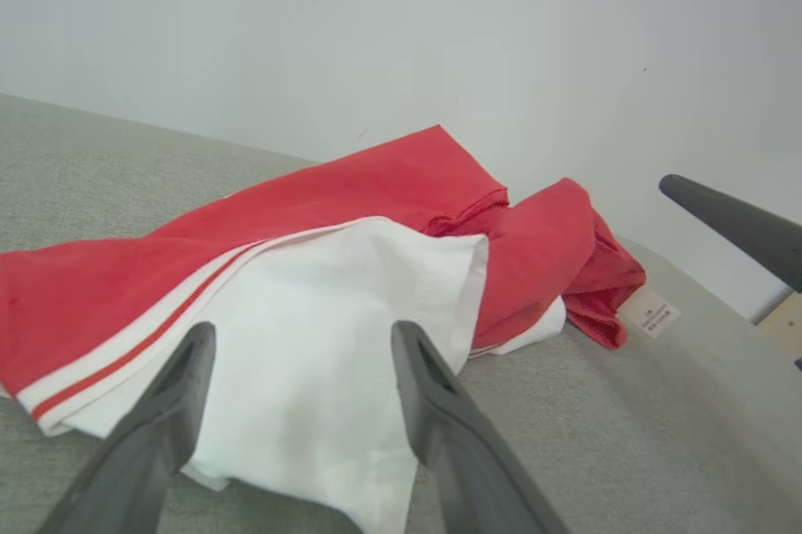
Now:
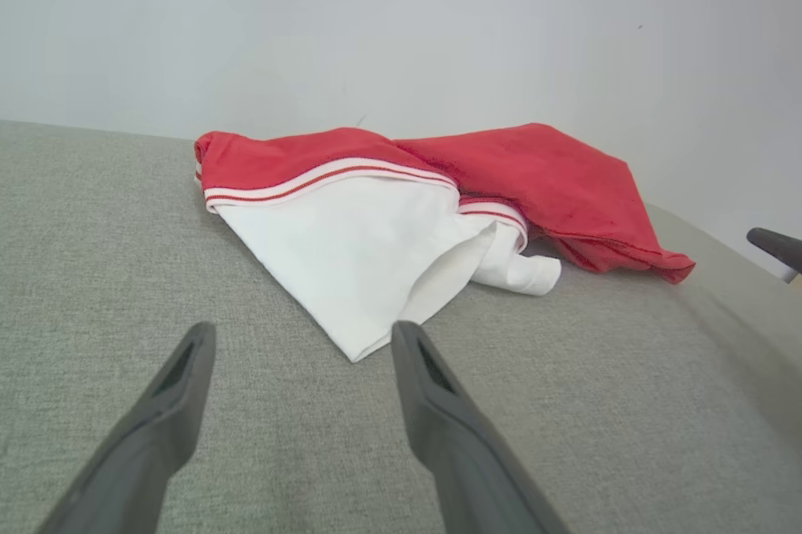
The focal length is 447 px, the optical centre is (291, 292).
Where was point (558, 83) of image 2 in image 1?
[559, 116]
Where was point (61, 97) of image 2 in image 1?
[54, 73]
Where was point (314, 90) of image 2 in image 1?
[320, 95]
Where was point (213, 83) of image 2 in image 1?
[218, 77]
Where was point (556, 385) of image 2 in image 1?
[568, 435]
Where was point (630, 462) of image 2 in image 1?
[639, 523]
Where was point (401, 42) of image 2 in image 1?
[413, 57]
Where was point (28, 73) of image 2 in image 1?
[21, 44]
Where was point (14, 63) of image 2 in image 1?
[8, 31]
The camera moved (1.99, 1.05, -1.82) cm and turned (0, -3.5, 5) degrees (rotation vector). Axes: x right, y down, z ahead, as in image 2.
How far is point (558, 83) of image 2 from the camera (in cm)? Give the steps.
In image 1: (559, 116)
Lens distortion: too large to triangulate
Depth by eye: about 63.9 cm
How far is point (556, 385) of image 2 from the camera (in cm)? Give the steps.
In image 1: (568, 435)
Lens distortion: small
Corrected for the turn = (568, 435) rotated by (0, 3.5, -5) degrees = (619, 414)
Parallax in x = 619 - 556 = 63 px
Pixels from centre = 619 - 291 = 328 px
Depth = (focal length * move right - pixels from centre * move ahead) / parallax = (447 * 1.99 - 328 * (-1.82)) / 63 = (889.53 - (-596.96)) / 63 = 1486.49 / 63 = 23.6 cm
